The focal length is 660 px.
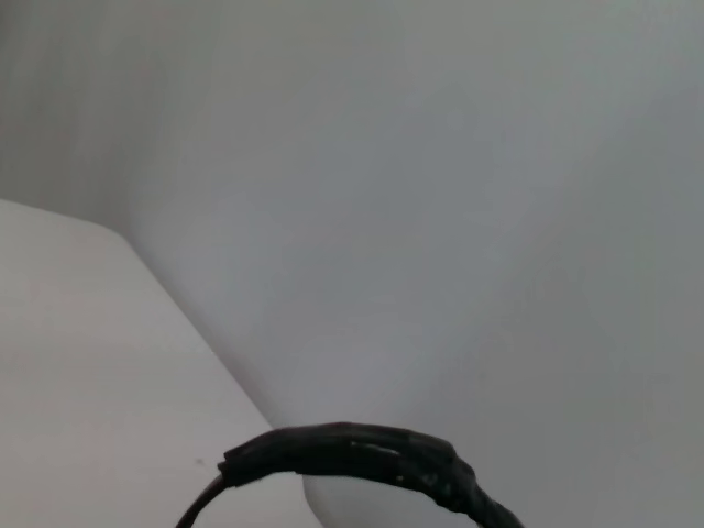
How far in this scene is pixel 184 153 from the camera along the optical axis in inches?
30.23

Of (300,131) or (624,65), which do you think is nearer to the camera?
(624,65)

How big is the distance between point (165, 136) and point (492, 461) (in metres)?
0.548

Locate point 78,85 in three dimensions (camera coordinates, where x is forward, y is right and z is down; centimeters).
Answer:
(96.6, -40.3, -25.9)

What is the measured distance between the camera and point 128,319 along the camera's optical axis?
0.615 metres

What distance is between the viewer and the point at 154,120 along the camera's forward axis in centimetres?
82.0

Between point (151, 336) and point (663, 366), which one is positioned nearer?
point (663, 366)

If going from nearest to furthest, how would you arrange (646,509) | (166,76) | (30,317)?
(646,509) < (30,317) < (166,76)

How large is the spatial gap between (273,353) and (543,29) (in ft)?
1.173

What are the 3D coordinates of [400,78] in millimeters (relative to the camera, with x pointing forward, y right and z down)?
(578, 36, -162)

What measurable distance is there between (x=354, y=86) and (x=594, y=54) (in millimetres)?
221

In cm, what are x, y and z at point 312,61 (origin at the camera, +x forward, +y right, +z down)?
(65.4, -4.6, -20.0)

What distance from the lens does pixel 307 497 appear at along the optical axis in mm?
553

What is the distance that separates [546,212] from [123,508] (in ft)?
1.096

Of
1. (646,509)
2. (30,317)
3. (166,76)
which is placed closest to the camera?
(646,509)

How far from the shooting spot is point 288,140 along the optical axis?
65.6cm

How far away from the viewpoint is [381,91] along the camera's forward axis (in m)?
0.590

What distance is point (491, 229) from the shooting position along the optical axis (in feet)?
1.628

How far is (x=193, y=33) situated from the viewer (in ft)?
2.620

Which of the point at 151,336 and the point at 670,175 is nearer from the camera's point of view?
the point at 670,175

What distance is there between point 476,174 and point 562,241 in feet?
0.295

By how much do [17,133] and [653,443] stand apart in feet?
3.407

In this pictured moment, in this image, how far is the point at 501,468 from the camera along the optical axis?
460 millimetres
